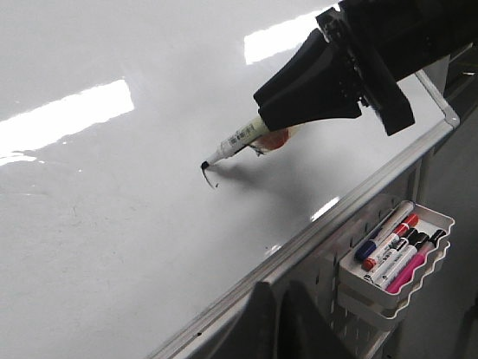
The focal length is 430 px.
Right or left: which way to slide the gripper toward the whiteboard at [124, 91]?
left
Please estimate how far the whiteboard lies ahead of the gripper tips along its pointing axis. Answer in inches.
9.8 inches
In the gripper frame, how far must I translate up or down so I'm aligned with the whiteboard? Answer in inches.
1.0 inches up
